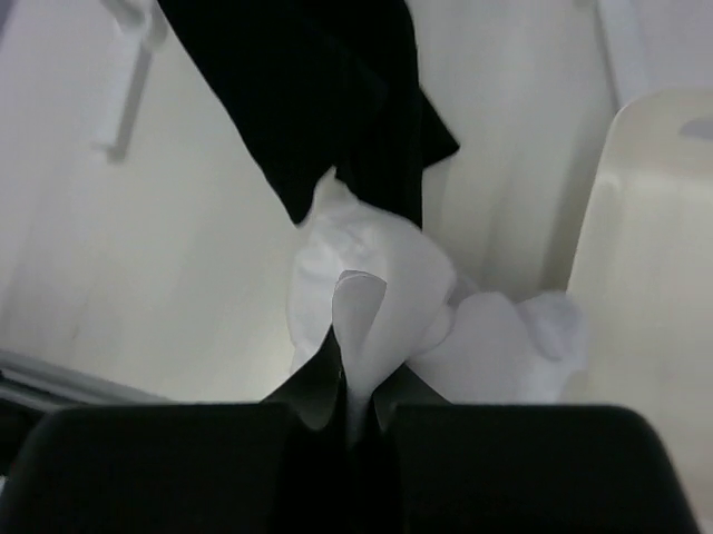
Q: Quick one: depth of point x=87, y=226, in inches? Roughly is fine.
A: around 21 inches
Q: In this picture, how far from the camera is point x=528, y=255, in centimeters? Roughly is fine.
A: around 42 centimeters
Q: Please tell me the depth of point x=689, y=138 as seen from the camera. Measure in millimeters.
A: around 340 millimeters
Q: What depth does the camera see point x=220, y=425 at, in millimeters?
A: around 33 millimeters
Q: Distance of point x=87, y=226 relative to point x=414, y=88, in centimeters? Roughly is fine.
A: around 43 centimeters
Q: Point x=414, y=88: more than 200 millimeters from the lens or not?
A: yep
